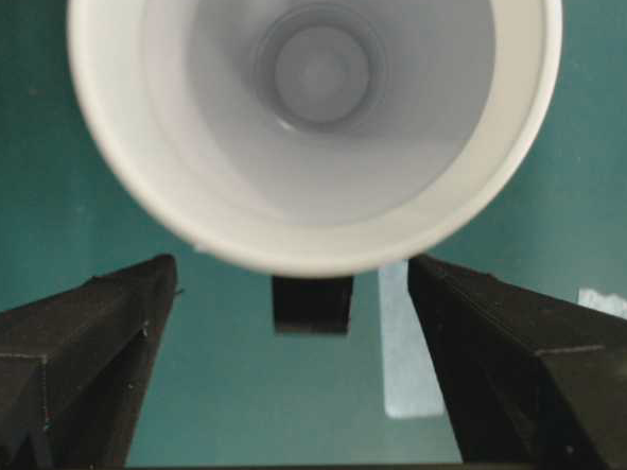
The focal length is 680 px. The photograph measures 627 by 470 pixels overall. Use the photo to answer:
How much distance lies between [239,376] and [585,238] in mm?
113

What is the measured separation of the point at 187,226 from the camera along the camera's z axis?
11.7 centimetres

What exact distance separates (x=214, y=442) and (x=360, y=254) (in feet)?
0.406

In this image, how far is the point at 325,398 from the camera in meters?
0.212

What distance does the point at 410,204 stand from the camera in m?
0.130

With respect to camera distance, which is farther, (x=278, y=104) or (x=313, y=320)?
(x=278, y=104)

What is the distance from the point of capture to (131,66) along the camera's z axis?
0.418 ft

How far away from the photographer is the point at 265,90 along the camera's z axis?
0.613 ft

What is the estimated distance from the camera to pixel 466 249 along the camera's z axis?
203mm

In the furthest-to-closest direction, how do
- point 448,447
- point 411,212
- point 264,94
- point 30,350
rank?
point 448,447 > point 264,94 > point 411,212 > point 30,350

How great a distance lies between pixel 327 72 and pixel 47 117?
8.5 cm

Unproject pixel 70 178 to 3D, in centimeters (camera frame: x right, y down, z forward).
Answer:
(-7.3, -1.7, 20.3)

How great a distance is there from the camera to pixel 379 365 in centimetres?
21.0

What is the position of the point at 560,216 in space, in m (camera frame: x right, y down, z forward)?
(0.073, -0.005, 0.200)

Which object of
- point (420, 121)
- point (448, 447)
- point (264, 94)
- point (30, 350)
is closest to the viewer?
point (30, 350)

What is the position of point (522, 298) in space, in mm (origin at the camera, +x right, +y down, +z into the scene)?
(35, 11, 112)

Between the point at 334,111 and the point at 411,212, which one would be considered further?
the point at 334,111

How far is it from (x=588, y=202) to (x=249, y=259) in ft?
0.405

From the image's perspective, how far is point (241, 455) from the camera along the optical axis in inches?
8.52

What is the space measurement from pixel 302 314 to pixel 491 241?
0.081m

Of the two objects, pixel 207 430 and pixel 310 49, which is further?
pixel 207 430

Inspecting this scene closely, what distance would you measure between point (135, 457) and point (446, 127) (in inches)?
5.89

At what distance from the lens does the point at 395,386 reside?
0.692ft
